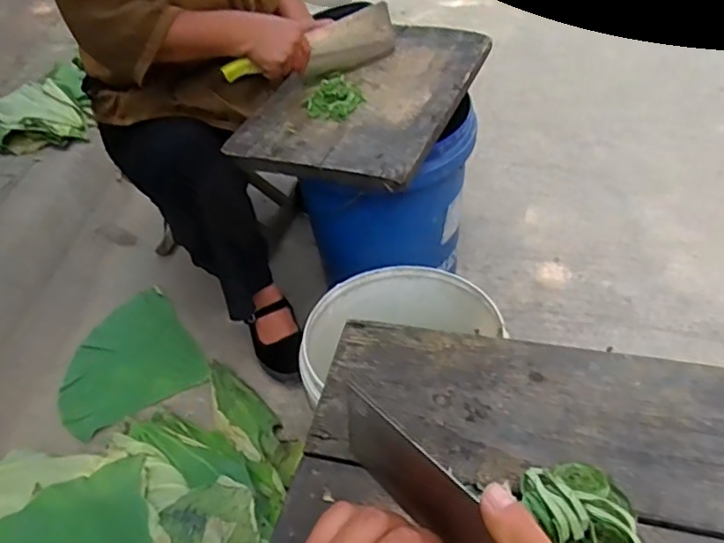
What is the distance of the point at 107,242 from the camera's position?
141.4 cm

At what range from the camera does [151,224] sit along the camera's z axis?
1435 millimetres

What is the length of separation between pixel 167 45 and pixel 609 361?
2.283 ft

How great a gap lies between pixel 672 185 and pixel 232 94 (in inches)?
40.69

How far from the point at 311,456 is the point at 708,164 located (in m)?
1.41

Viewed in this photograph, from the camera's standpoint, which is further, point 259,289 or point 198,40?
point 259,289

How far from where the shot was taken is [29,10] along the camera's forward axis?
201.2cm

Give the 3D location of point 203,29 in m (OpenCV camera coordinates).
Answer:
(-0.219, -0.333, 0.817)

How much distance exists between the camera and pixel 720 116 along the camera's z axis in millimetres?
1608

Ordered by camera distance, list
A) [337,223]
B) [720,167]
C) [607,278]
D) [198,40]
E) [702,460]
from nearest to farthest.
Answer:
[702,460]
[198,40]
[337,223]
[607,278]
[720,167]

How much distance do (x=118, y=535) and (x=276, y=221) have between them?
0.77 m

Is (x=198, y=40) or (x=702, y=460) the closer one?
(x=702, y=460)

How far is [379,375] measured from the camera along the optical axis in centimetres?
47.6

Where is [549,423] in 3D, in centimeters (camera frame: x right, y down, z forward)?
(13.6, 11.1, 43.1)

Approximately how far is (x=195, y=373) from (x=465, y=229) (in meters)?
0.66

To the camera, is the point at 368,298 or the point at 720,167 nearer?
the point at 368,298

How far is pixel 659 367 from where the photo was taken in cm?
46.1

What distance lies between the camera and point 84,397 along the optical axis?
3.619 feet

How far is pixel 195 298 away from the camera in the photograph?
4.127 ft

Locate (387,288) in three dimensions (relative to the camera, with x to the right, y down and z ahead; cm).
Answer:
(3.7, 2.5, 88.0)

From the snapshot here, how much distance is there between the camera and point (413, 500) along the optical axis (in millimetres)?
362

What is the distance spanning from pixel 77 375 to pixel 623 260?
3.674 feet

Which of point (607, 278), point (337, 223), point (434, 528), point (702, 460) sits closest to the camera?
point (434, 528)
